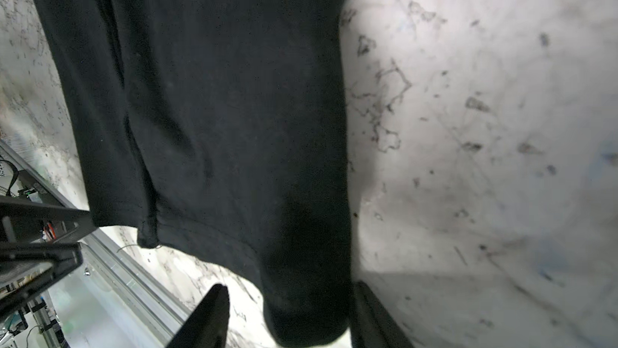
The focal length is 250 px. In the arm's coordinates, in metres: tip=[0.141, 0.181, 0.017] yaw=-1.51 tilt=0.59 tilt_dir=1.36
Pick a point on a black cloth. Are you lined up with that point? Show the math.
Black cloth: at (190, 28)
Where the gripper would land: (294, 300)
Offset right in the picture ≈ -0.045 m
Offset up in the picture ≈ 0.090 m
Picture right, in the arm's axes = (cos(yaw), sin(yaw)) = (cos(-1.51), sin(-1.51)) = (0.061, -0.998)
Picture up, in the arm's axes = (-sin(yaw), cos(yaw)) = (0.998, 0.061)
Move = offset right * picture right + offset up * picture up = -0.045 * (0.061, -0.998) + 0.090 * (0.998, 0.061) = (0.087, 0.050) m
Target = tip + move = (0.141, 0.181) + (0.087, 0.050) = (0.228, 0.231) m
Length of the move = sqrt(0.087^2 + 0.050^2) = 0.100 m
Lined up (within 0.02 m)? 0.100 >= 0.02, so no
